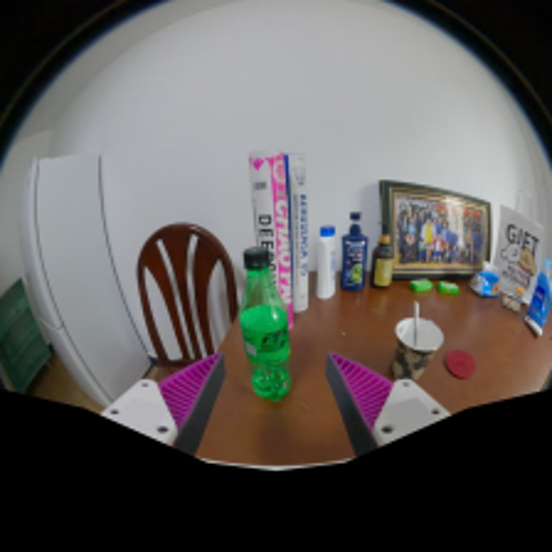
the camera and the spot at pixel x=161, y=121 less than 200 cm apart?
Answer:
yes
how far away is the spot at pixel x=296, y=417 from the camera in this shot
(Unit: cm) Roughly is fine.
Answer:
around 28 cm
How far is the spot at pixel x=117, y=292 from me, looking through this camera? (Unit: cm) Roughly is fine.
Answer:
around 103 cm
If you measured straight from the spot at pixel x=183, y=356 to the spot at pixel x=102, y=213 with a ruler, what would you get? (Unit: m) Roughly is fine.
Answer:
around 0.90 m
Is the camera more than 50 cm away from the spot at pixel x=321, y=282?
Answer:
yes
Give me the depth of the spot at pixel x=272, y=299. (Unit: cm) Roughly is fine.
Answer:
around 26 cm
